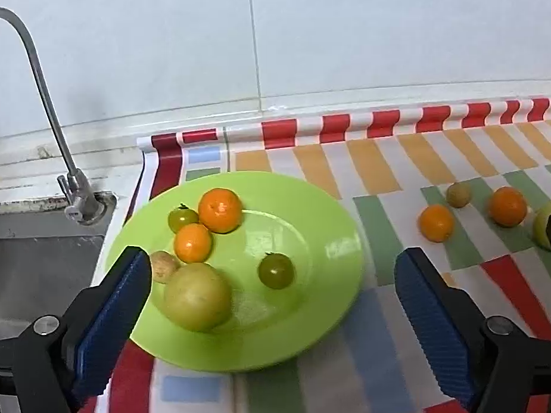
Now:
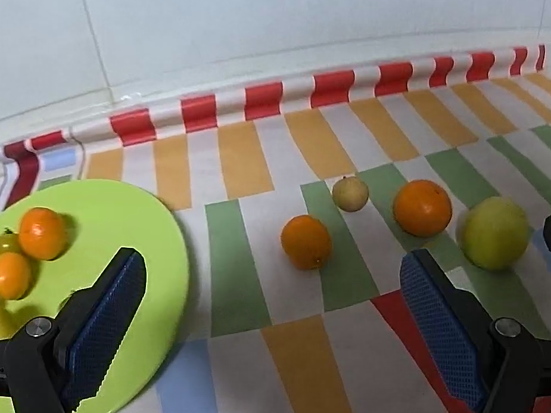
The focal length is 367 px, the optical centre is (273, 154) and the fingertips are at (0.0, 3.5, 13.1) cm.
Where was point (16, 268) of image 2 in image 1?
[204, 237]
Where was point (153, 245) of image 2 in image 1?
[323, 224]
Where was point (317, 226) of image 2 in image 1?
[445, 211]
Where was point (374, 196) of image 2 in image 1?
[473, 199]
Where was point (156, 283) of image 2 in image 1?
[331, 254]
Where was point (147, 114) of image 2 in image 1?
[295, 124]
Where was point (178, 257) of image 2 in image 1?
[350, 229]
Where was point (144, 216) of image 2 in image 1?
[313, 201]
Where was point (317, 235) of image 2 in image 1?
[446, 218]
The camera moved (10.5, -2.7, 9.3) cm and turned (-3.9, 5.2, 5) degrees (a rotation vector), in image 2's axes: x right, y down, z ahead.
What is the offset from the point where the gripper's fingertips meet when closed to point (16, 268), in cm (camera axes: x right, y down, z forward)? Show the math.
In image 1: (204, 237)
Lens distortion: too large to triangulate
Depth by eye ≈ 20.9 cm
Right of the camera ≈ -18.6 cm
Down from the camera ≈ 8.3 cm
From the fingertips = (right, down, depth) - fingertips = (-18.6, 8.3, 20.9) - (0.0, 3.5, 13.1) = (-18.6, 4.8, 7.8) cm
Between the fingers? no
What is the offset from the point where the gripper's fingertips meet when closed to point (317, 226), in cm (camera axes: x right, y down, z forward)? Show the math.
In image 1: (445, 211)
Lens distortion: too large to triangulate
Depth by eye ≈ 23.1 cm
Right of the camera = (x - centre x) * depth / focal length = (317 - 273) * 23.1 / 367 = 2.8 cm
Down from the camera = (y - centre y) * depth / focal length = (226 - 154) * 23.1 / 367 = 4.5 cm
From the fingertips = (right, down, depth) - fingertips = (2.8, 4.5, 23.1) - (0.0, 3.5, 13.1) = (2.8, 1.0, 10.0) cm
Between the fingers? no
